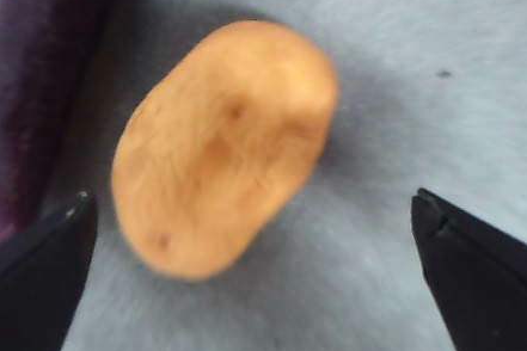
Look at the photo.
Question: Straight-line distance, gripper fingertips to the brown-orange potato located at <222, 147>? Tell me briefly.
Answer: My estimate: 1.5 inches.

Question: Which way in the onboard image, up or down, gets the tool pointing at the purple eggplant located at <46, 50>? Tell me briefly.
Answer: Go up to aim at the purple eggplant located at <46, 50>.

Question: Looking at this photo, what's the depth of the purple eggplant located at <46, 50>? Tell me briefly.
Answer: The depth is 8.2 inches.

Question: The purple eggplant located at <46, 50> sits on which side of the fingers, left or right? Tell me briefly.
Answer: Left!

